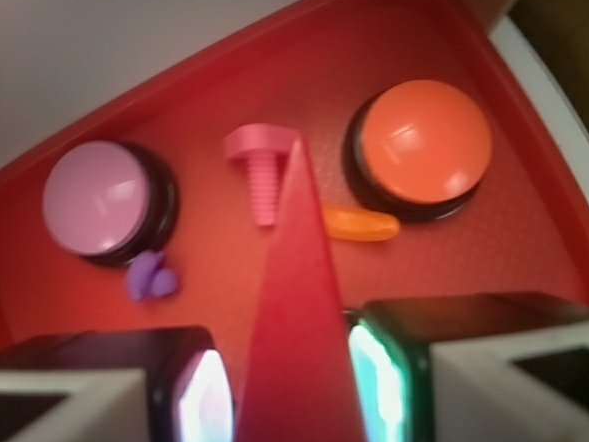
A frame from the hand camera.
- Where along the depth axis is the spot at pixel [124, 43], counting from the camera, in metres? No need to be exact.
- Estimated at 0.20 metres.
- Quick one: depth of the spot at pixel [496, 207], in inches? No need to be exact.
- Roughly 8 inches.
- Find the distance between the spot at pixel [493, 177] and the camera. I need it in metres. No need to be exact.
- Looks like 0.21 metres.
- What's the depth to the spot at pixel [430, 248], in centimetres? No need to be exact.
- Roughly 21 centimetres.
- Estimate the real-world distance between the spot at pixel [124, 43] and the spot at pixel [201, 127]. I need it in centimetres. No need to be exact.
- Estimated: 7 centimetres.
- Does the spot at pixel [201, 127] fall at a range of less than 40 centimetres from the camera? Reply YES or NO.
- YES
